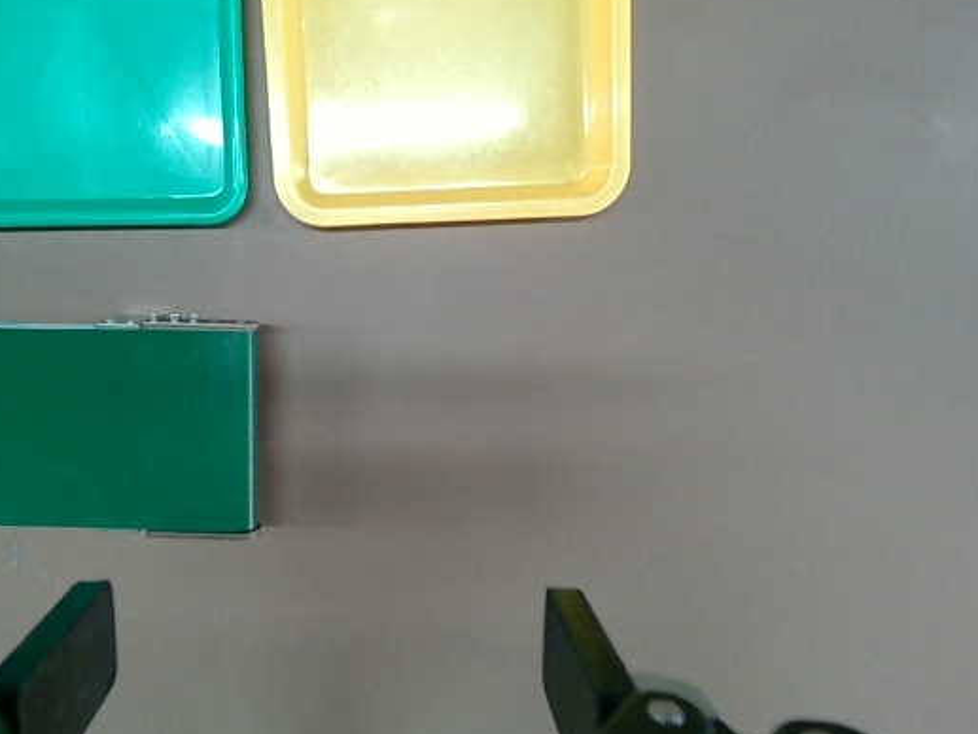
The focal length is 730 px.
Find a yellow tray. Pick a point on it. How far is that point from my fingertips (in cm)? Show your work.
Where the fingertips would meet: pixel (336, 604), depth ≈ 16.4 cm
Yellow tray: pixel (445, 17), depth ≈ 55.0 cm
Ahead = object depth - fingertip depth = 55.0 - 16.4 = 38.6 cm
Right of the fingertips ≈ 5.6 cm
Down from the fingertips ≈ -30.1 cm
Total distance = sqrt(ahead^2 + right^2 + down^2) = sqrt(38.6^2 + 5.6^2 + (-30.1)^2) = 49.3 cm
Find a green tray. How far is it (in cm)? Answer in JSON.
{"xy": [67, 12], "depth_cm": 55.0}
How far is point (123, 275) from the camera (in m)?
0.578
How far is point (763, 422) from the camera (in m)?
0.593
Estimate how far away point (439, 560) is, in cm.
61.0
